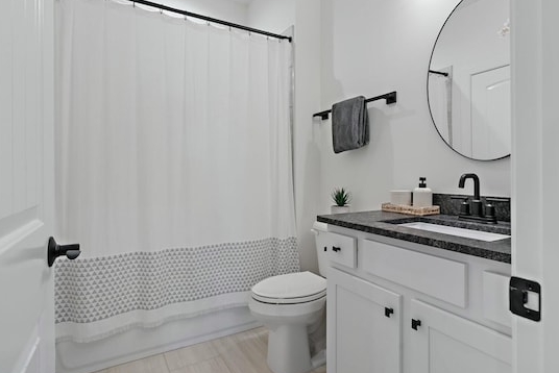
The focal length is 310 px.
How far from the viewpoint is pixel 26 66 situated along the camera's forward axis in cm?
50

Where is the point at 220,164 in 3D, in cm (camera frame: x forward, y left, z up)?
(219, 41, 16)

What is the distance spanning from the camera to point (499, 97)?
4.32ft

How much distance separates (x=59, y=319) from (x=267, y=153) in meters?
1.59

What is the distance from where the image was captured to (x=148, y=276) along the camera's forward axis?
1986 mm

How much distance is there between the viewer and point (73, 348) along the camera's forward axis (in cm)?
185

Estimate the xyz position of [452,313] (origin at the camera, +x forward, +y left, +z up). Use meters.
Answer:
(1.00, -0.55, -0.40)

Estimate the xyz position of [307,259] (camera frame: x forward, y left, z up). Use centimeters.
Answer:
(247, -22, -57)

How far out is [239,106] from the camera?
225cm

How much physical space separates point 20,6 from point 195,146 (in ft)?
5.45

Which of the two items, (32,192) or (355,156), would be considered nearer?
(32,192)

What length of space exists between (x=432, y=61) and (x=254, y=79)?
4.02 ft

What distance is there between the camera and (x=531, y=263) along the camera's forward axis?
1.58 feet

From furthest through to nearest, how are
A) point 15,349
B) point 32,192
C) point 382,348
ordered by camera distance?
point 382,348 → point 32,192 → point 15,349

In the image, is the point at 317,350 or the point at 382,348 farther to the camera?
the point at 317,350

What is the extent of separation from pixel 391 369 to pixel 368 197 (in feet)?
3.35

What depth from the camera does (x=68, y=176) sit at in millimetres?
1772

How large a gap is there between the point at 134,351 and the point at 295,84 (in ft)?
6.90

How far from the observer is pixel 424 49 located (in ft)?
5.35

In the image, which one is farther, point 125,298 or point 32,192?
point 125,298

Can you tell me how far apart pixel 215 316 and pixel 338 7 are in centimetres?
238

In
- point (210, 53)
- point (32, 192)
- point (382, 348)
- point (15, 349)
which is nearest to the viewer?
point (15, 349)

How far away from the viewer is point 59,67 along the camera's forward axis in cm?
173
